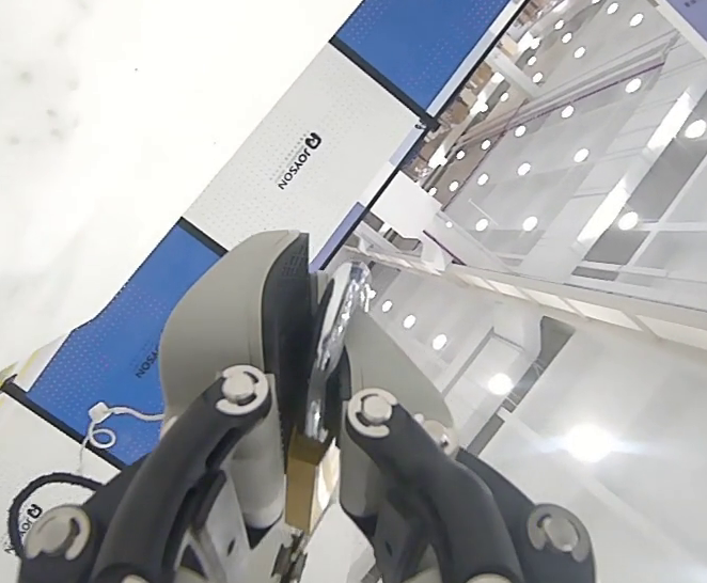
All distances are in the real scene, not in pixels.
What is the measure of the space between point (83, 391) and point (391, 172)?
236.4cm

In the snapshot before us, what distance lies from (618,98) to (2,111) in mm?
12175

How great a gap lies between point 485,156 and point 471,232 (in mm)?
1855

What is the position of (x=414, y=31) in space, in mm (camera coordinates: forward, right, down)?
(3006, 366, -1544)

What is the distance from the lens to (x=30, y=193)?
0.227 m

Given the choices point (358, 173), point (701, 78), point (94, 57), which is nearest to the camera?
point (94, 57)

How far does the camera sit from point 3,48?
141mm

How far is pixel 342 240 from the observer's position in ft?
10.486

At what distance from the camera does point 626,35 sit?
34.388ft

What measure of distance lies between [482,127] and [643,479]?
8036 mm

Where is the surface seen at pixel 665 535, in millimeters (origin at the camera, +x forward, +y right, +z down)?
(6226, 3754, 2933)

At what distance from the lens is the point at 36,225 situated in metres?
0.264

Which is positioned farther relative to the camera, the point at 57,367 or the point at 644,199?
the point at 644,199

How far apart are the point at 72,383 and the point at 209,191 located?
59.37 inches

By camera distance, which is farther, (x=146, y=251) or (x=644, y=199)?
(x=644, y=199)

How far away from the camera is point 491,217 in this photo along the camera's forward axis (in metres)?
11.586

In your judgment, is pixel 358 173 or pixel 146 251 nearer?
pixel 146 251

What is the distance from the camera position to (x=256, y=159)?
118.32 inches

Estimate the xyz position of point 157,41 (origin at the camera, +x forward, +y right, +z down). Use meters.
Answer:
(0.227, -0.091, -0.116)

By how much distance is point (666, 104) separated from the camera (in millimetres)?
9265

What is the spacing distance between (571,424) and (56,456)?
723.8cm

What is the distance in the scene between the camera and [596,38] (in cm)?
1102.3

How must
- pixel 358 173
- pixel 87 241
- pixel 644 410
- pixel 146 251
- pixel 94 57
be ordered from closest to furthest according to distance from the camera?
pixel 94 57 < pixel 87 241 < pixel 146 251 < pixel 358 173 < pixel 644 410
